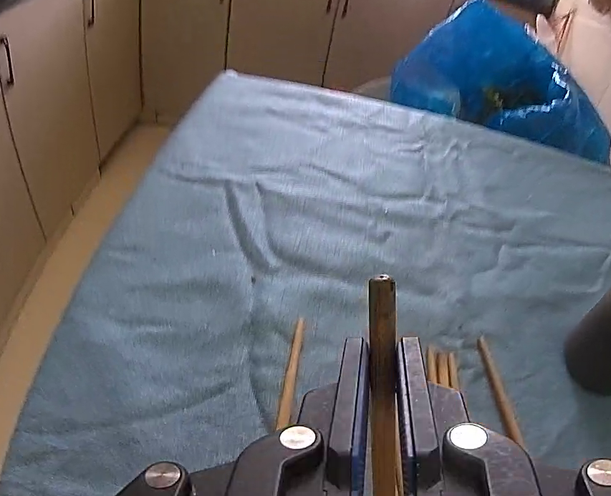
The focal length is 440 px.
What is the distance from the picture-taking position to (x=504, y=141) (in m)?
0.561

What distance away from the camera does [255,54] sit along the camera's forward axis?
1.466m

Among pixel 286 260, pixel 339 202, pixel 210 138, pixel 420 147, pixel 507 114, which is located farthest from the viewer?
pixel 507 114

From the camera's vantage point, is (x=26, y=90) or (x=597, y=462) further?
(x=26, y=90)

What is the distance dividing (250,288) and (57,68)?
1.082 meters

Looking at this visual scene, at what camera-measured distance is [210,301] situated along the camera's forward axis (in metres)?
0.328

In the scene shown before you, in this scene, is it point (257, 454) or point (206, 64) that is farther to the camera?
point (206, 64)

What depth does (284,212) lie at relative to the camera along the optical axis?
15.91 inches

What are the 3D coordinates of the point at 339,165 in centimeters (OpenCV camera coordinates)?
(3.5, -8.8, 46.5)

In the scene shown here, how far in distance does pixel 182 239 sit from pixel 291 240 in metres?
0.095

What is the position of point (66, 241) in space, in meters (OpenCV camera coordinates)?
(-0.776, -0.016, 1.274)

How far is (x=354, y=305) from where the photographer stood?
1.119ft

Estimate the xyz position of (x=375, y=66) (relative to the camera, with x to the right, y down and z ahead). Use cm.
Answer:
(23.0, -63.6, 143.4)

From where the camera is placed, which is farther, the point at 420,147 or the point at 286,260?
the point at 420,147

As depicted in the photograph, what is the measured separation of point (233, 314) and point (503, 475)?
273 mm

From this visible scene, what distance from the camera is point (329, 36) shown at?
1.385 meters

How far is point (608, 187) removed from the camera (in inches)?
20.91

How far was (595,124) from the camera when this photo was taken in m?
0.693

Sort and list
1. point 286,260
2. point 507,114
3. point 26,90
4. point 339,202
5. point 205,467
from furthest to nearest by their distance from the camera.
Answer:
point 26,90
point 507,114
point 339,202
point 286,260
point 205,467

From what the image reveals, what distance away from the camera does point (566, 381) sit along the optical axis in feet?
1.010

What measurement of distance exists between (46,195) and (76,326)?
41.59 inches

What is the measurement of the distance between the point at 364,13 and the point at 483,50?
716mm

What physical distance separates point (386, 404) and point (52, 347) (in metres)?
0.264
